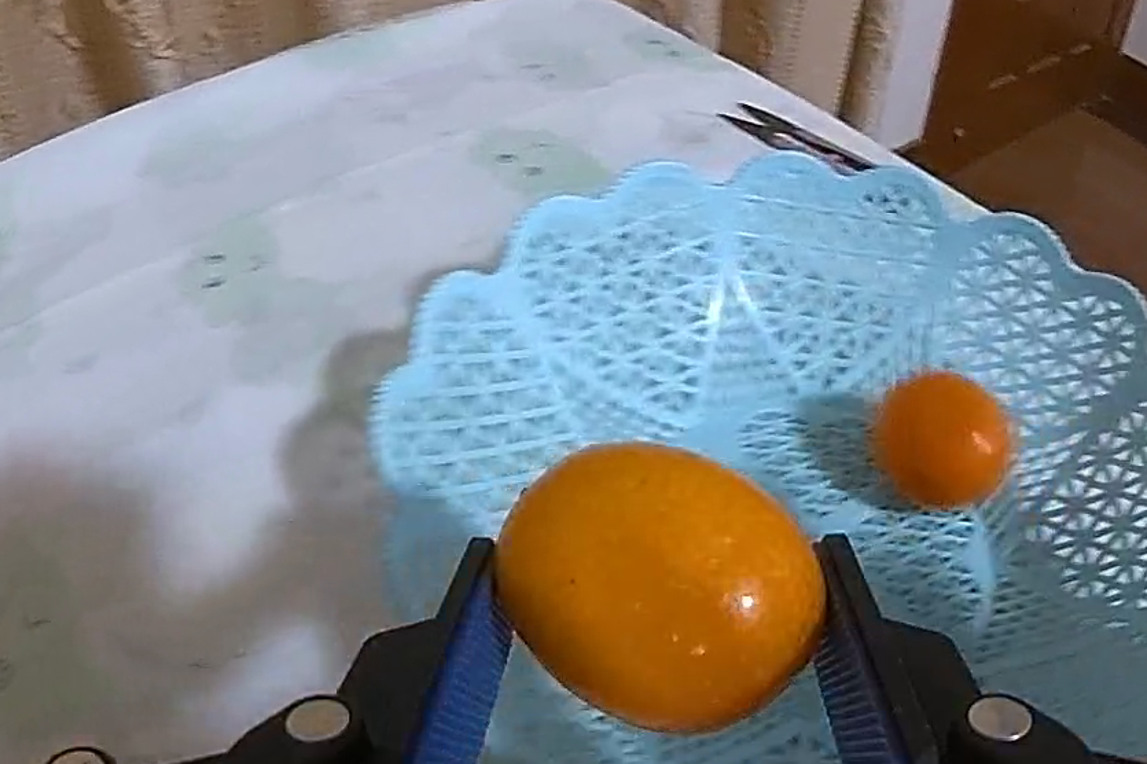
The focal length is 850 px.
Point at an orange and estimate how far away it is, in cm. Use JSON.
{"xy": [664, 584], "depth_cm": 10.3}
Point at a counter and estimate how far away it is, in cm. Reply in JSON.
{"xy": [118, 289], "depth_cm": 29.9}
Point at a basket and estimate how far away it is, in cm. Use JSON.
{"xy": [1121, 522], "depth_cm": 21.3}
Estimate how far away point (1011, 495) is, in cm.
24.3
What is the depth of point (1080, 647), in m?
0.19
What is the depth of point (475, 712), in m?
0.09
